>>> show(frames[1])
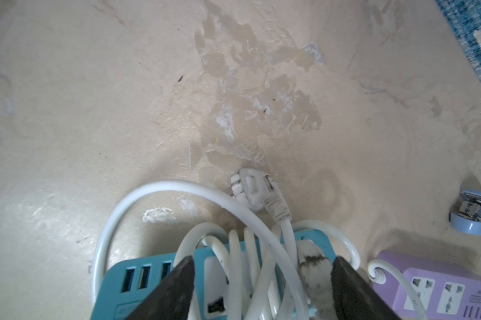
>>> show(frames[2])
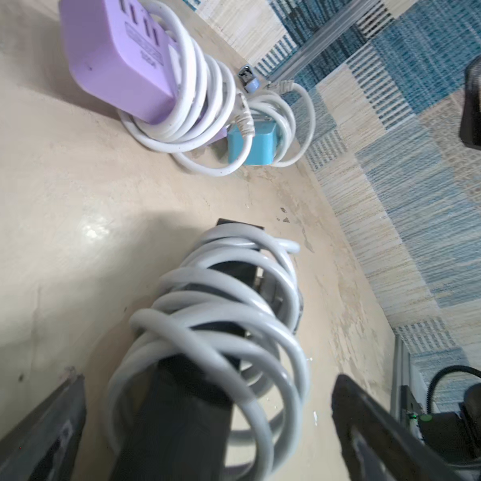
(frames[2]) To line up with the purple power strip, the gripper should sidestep left.
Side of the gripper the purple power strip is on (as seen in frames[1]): right
